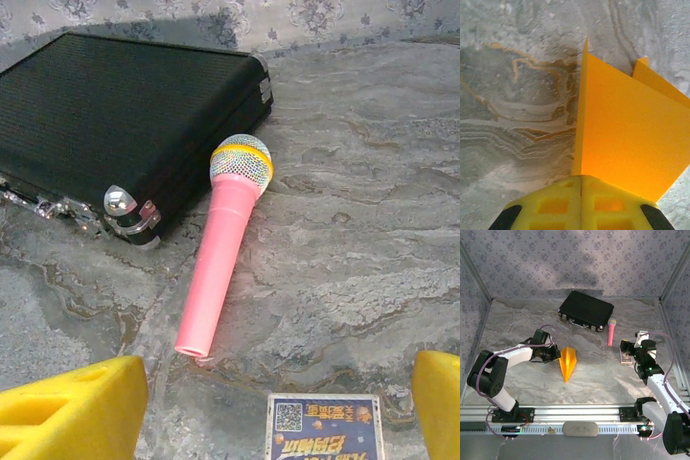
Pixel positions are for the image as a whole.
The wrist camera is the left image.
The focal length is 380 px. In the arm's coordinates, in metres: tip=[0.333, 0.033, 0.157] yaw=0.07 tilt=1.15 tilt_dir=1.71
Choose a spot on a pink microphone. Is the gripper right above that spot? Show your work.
Pink microphone: at (221, 245)
Where the gripper would land: (321, 457)
Gap right in the picture ≈ -0.057 m
Gap up in the picture ≈ 0.129 m
Picture right, in the arm's axes = (cos(yaw), sin(yaw)) = (cos(0.07), sin(0.07)) = (0.998, 0.070)
Picture up, in the arm's axes = (-sin(yaw), cos(yaw)) = (-0.070, 0.998)
Move = gap right × picture right + gap up × picture up = -0.057 × (0.998, 0.070) + 0.129 × (-0.070, 0.998) = (-0.066, 0.125) m
New position = tip + move = (0.333, 0.033) + (-0.066, 0.125) = (0.267, 0.158) m
Length of the move = √((-0.066)² + 0.125²) = 0.141 m
Lined up (within 0.02 m)? 0.141 ≥ 0.02, so no
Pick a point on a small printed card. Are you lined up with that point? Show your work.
Small printed card: at (325, 426)
Where the gripper would land: (321, 457)
Gap right in the picture ≈ 0.003 m
Gap up in the picture ≈ 0.014 m
Picture right, in the arm's axes = (cos(yaw), sin(yaw)) = (cos(0.07), sin(0.07)) = (0.998, 0.070)
Picture up, in the arm's axes = (-sin(yaw), cos(yaw)) = (-0.070, 0.998)
Move = gap right × picture right + gap up × picture up = 0.003 × (0.998, 0.070) + 0.014 × (-0.070, 0.998) = (0.002, 0.014) m
New position = tip + move = (0.333, 0.033) + (0.002, 0.014) = (0.335, 0.047) m
Length of the move = √(0.002² + 0.014²) = 0.014 m
Lined up (within 0.02 m)? 0.014 < 0.02, so yes
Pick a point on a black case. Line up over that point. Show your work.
Black case: at (91, 96)
Where the gripper would land: (321, 457)
Gap right in the picture ≈ -0.181 m
Gap up in the picture ≈ 0.286 m
Picture right, in the arm's axes = (cos(yaw), sin(yaw)) = (cos(0.07), sin(0.07)) = (0.998, 0.070)
Picture up, in the arm's axes = (-sin(yaw), cos(yaw)) = (-0.070, 0.998)
Move = gap right × picture right + gap up × picture up = -0.181 × (0.998, 0.070) + 0.286 × (-0.070, 0.998) = (-0.201, 0.273) m
New position = tip + move = (0.333, 0.033) + (-0.201, 0.273) = (0.132, 0.306) m
Length of the move = √((-0.201)² + 0.273²) = 0.339 m
Lined up already (within 0.02 m)? 0.339 ≥ 0.02, so no
